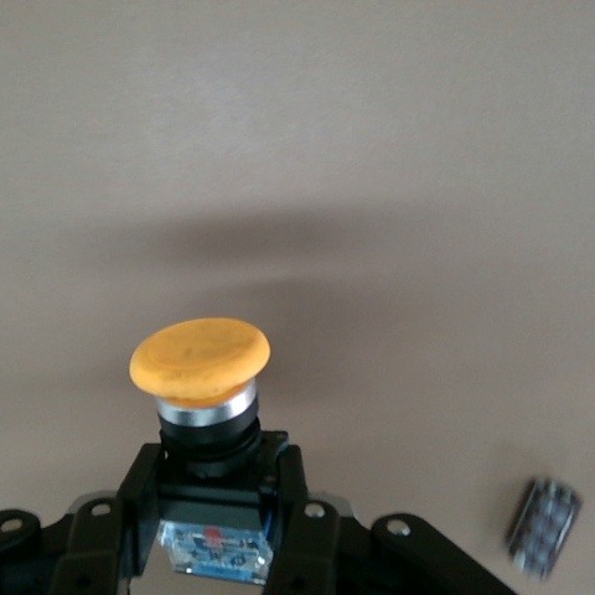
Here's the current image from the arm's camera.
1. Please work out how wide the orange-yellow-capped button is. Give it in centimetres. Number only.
3.9
